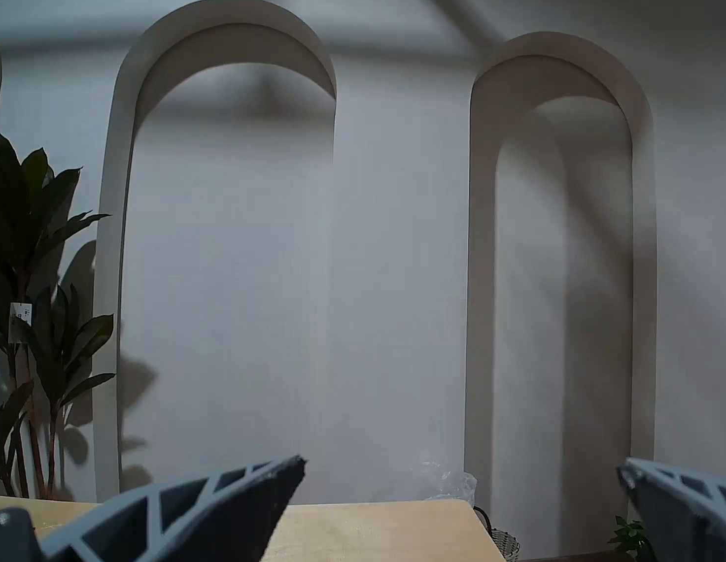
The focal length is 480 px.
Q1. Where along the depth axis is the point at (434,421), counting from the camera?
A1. ~1.67 metres

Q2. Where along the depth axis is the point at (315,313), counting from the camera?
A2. ~1.88 metres

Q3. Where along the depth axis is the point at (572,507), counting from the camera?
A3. ~1.83 metres

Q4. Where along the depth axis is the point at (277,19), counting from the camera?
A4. ~1.91 metres

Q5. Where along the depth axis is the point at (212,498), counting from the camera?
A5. ~0.08 metres

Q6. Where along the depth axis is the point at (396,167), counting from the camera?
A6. ~1.77 metres

